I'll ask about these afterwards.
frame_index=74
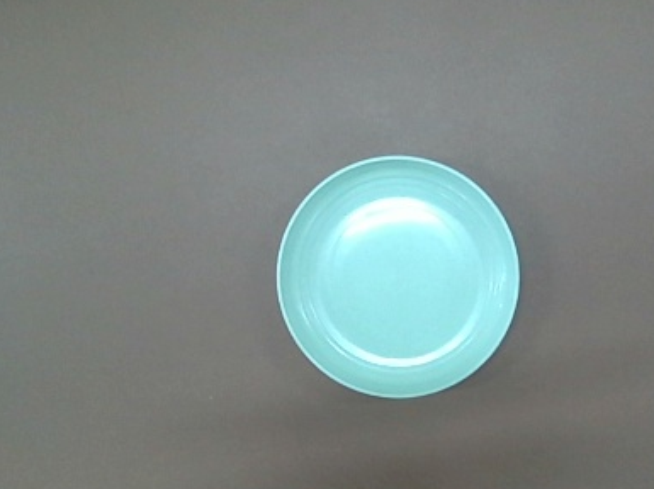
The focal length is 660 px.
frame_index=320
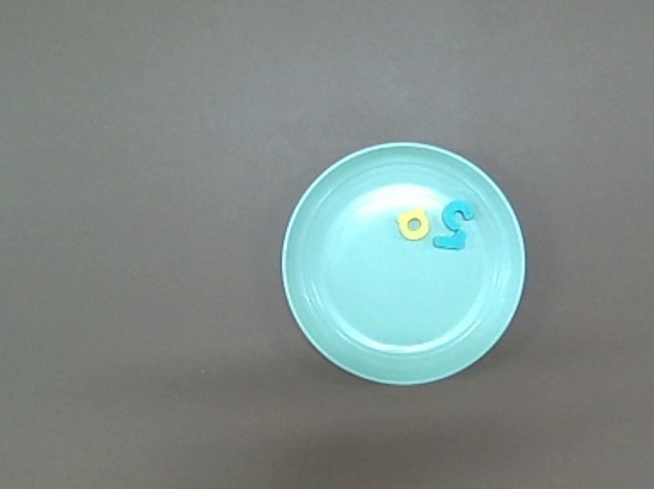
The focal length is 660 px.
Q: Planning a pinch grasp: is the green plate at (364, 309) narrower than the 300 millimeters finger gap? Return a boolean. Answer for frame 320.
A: true
